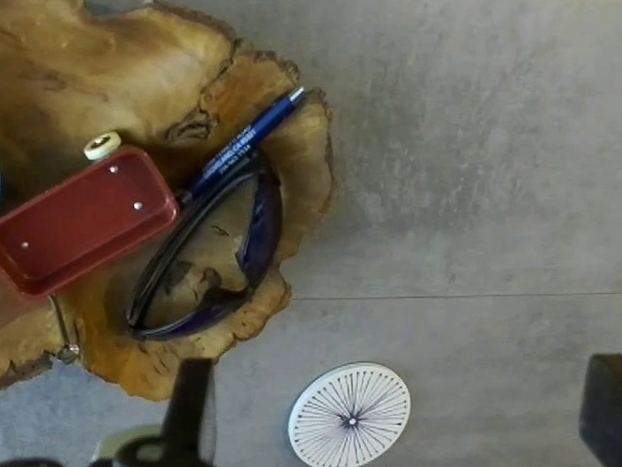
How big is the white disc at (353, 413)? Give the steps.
Physical size ≈ 10.4 cm
Edge pixels: (292, 445), (407, 387)
Size in pixels = sqrt((407 - 292)^2 + (445 - 387)^2) = 129 px
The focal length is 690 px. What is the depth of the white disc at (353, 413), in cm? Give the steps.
Depth = focal length * physical size / size in pixels = 690 * 10.4 / 129 = 55.6 cm
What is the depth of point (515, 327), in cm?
56.4
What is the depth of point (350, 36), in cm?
41.3
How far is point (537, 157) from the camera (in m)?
0.491
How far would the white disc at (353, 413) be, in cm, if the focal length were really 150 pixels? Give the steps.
Depth = focal length * physical size / size in pixels = 150 * 10.4 / 129 = 12.1 cm
